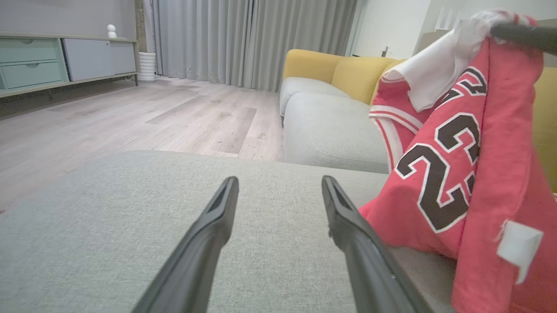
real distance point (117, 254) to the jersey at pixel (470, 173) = 0.34 metres
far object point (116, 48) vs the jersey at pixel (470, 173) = point (116, 48)
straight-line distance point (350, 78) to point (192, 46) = 2.54 metres
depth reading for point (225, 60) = 3.30 metres
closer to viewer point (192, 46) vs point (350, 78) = point (350, 78)
